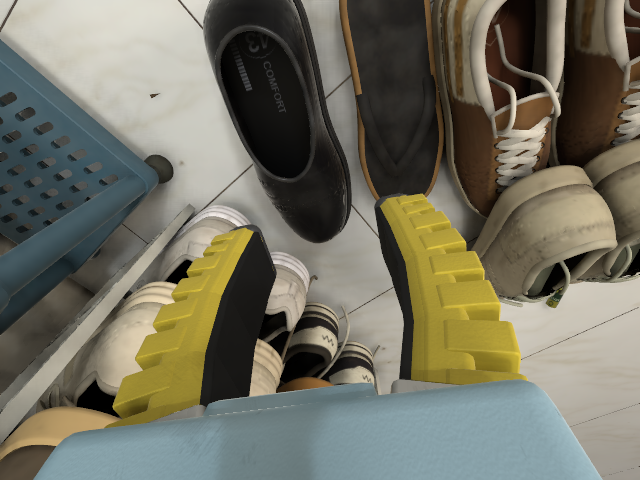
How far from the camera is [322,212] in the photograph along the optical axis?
1.264 ft

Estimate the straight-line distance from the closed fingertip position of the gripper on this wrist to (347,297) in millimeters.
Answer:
446

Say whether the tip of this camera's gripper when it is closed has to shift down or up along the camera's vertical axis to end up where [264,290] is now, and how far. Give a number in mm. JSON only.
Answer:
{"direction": "down", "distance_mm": 19}

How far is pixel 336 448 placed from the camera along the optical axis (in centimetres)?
4.3

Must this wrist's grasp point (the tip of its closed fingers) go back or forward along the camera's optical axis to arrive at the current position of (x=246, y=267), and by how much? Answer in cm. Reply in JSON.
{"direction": "back", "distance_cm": 2.1}

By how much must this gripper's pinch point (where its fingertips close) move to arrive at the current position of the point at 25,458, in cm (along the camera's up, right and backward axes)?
(-11.2, -15.5, -2.9)

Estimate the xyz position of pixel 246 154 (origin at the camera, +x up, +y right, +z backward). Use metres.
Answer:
(0.118, -0.101, -0.446)

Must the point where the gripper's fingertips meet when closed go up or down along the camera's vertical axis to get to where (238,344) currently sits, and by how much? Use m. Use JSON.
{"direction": "down", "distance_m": 0.030}

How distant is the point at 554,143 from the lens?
0.384m

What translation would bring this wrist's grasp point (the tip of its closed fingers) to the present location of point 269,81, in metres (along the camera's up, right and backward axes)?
(0.168, -0.054, -0.198)

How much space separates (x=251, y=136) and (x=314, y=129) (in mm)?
97

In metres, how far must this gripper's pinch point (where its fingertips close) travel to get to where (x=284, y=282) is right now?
0.288

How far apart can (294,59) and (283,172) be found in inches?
5.81

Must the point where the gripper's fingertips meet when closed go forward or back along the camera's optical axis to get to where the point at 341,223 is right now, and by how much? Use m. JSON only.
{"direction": "forward", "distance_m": 0.271}

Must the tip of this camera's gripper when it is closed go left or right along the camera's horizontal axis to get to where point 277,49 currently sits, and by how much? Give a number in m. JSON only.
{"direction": "left", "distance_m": 0.043}

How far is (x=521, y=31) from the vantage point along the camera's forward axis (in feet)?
1.065

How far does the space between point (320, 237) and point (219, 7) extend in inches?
9.86

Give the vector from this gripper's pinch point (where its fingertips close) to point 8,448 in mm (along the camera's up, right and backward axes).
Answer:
(-114, -175, -41)

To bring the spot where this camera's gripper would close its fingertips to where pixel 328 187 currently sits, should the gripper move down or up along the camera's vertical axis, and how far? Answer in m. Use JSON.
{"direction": "up", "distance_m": 0.061}

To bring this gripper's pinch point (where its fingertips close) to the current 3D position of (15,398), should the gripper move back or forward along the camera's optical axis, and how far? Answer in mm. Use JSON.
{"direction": "forward", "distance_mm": 76}
